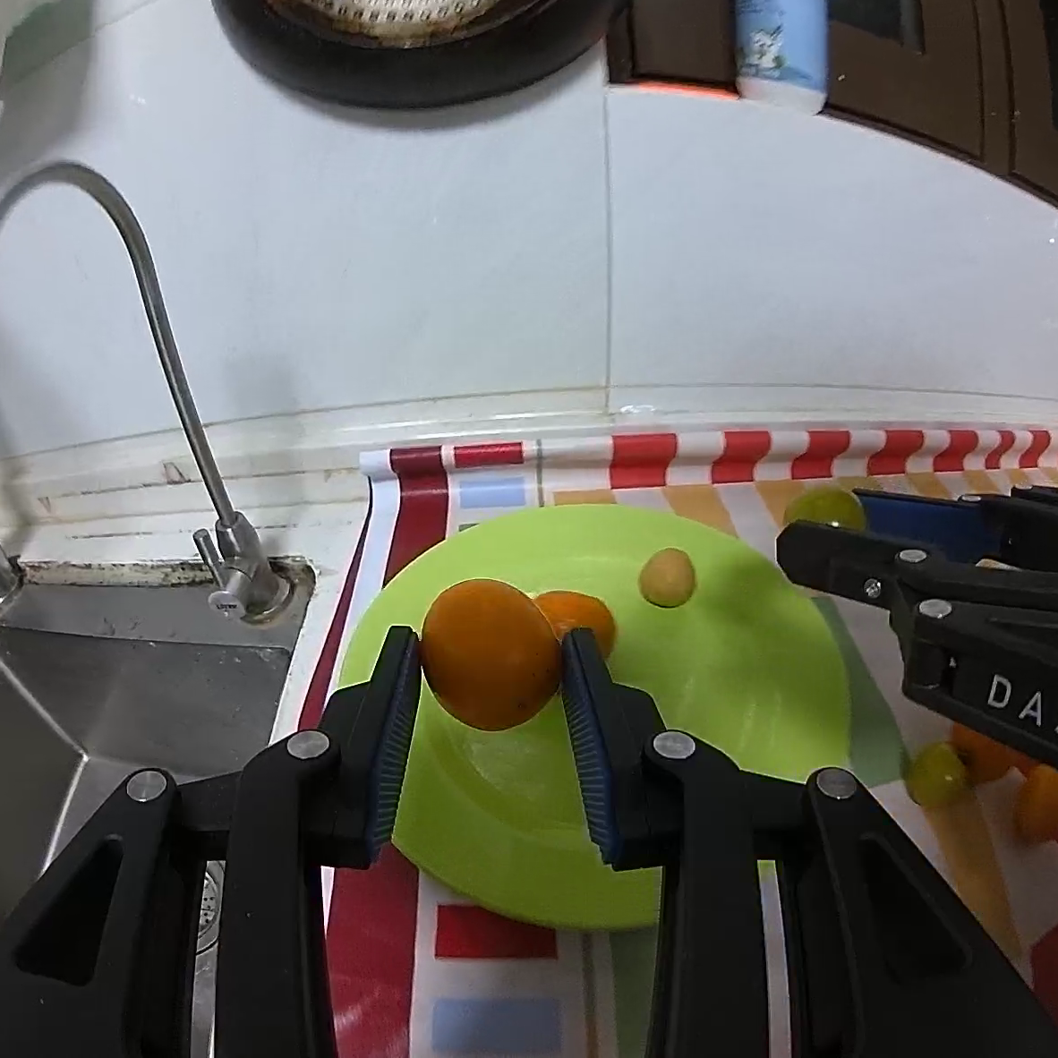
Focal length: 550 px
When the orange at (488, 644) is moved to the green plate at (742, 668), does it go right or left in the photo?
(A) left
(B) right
(B)
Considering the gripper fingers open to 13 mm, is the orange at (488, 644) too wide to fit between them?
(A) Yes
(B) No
(A)
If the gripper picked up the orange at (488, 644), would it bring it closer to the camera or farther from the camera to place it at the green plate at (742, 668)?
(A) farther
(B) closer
(A)
